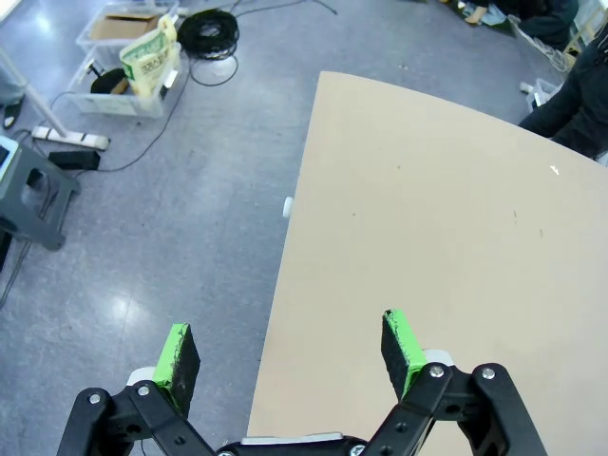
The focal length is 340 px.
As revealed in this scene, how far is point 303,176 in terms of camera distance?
16.98 inches

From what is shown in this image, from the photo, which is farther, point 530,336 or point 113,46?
point 113,46

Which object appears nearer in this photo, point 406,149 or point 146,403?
point 146,403

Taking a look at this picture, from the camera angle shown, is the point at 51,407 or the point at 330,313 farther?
the point at 51,407

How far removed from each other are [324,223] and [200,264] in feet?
3.164

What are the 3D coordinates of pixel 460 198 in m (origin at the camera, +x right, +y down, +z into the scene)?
(0.215, -0.048, 0.439)

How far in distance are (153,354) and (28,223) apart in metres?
0.722

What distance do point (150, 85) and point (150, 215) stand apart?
57.3 cm

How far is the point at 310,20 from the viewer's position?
1.724 metres

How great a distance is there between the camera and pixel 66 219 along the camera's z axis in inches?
50.91

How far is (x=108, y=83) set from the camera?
139.8 centimetres

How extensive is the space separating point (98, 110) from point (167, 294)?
1007 millimetres

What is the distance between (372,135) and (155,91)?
1280 mm

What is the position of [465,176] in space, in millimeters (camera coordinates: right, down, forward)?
(232, -81, 451)

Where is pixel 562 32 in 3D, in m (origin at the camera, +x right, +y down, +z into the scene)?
(1.899, -1.467, 1.684)

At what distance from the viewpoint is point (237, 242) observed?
130.8 cm

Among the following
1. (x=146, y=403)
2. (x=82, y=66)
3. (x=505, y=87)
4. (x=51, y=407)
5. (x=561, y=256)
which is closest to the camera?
(x=146, y=403)

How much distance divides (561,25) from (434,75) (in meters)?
1.284

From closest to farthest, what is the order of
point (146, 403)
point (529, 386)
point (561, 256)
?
point (146, 403)
point (529, 386)
point (561, 256)

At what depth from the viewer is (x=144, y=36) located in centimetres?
117.3

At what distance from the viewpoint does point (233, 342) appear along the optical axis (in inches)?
47.09

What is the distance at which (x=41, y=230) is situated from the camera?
1127 mm

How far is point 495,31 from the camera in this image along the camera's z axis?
1.886m
